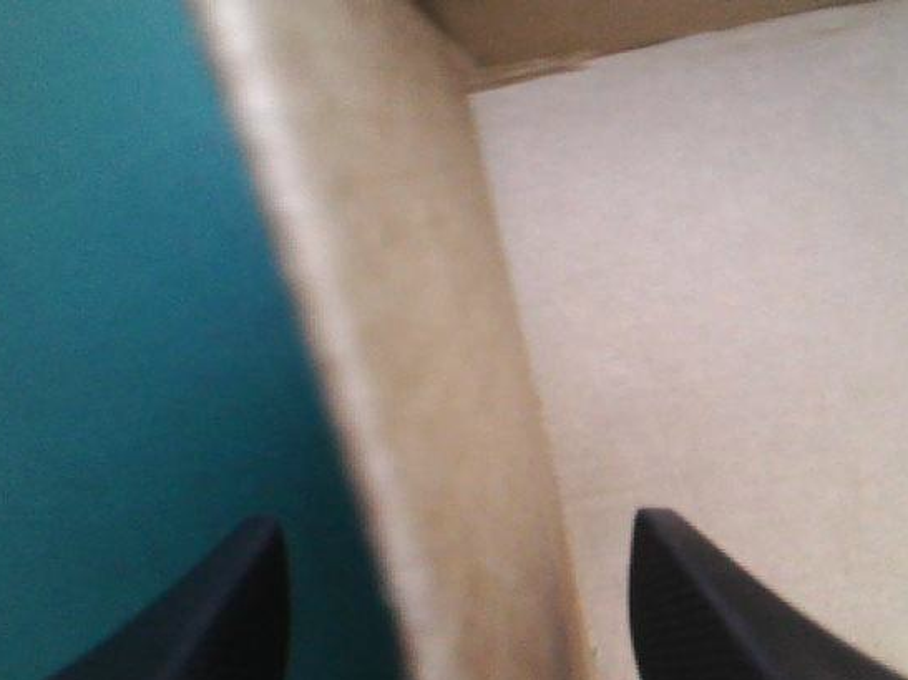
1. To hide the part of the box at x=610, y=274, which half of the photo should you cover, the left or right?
right
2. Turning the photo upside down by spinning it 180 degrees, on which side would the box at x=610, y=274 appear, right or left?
left
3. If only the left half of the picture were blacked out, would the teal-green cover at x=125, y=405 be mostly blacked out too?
yes
